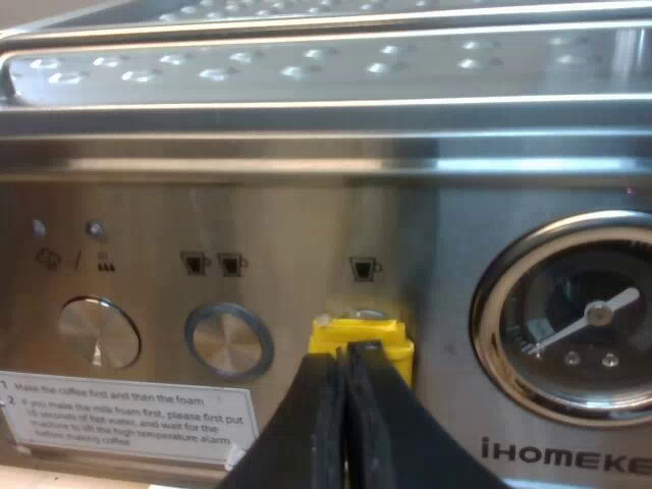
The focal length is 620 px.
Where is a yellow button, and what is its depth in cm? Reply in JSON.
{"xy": [379, 334], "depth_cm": 12.0}
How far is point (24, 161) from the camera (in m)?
0.122
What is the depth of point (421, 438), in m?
0.081
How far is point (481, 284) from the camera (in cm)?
11.5
